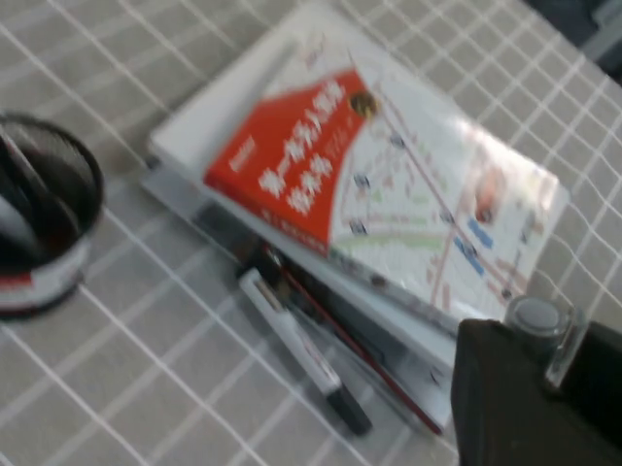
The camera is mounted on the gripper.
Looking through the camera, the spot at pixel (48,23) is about 45.6 cm away.
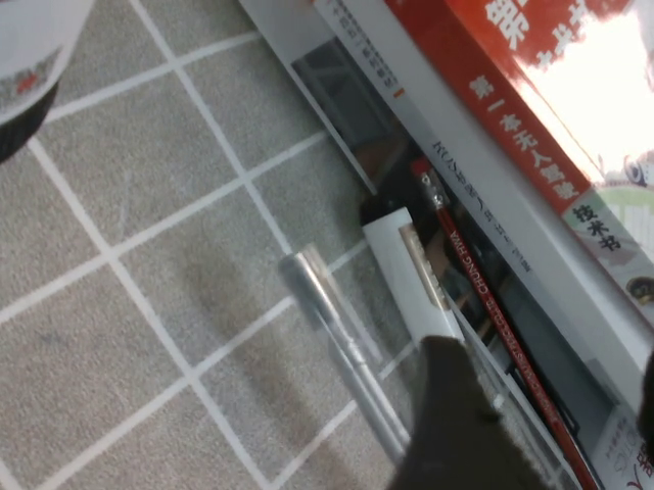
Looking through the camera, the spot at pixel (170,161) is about 17.4 cm away.
